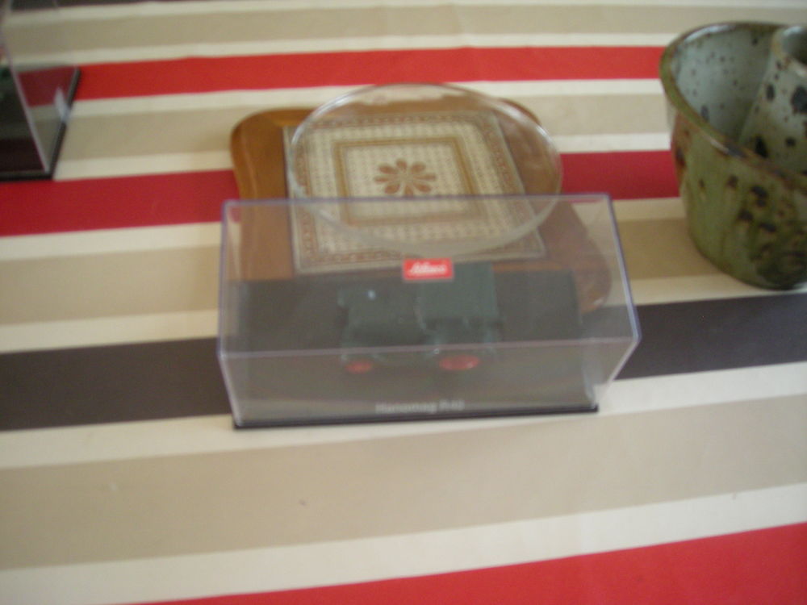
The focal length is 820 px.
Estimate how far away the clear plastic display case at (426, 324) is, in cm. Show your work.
Opposite edges: (217, 319), (633, 301)
True size ≈ 16.4 cm
Size in pixels = √((633 − 217)² + (319 − 301)²) = 416 px
Depth = focal length × true size ÷ size in pixels = 820 × 16.4 ÷ 416 = 32.3 cm
